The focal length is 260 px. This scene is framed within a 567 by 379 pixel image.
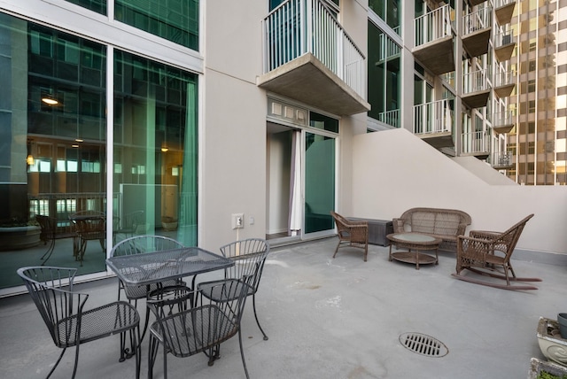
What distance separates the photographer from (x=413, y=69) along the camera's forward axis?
808 cm

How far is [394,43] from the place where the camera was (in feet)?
24.7

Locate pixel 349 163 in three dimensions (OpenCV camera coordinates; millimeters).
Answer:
(1743, -690, 6762)

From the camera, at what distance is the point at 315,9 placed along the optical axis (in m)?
4.44

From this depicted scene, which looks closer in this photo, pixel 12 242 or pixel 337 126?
pixel 12 242

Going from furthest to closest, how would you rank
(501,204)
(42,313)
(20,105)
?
(501,204) > (20,105) > (42,313)

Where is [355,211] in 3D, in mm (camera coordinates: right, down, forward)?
(1922, 578, 6812)

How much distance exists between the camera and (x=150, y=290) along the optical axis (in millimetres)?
2072

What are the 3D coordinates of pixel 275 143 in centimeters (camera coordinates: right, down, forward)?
(-20, -124, 684)

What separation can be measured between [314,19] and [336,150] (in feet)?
9.70

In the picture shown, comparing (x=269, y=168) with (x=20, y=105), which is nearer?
(x=20, y=105)

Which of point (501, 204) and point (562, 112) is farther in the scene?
point (562, 112)

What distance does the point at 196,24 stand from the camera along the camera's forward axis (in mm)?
3936

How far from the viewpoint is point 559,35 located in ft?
67.5

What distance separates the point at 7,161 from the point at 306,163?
4631mm

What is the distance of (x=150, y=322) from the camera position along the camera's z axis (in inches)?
90.9

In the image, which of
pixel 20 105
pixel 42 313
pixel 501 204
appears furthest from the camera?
pixel 501 204

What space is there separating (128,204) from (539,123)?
102 ft

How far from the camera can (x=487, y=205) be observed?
4914 millimetres

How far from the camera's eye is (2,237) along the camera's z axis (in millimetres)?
2666

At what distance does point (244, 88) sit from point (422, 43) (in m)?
7.01

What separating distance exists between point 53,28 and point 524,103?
3183 cm

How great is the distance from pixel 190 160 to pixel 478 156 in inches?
458
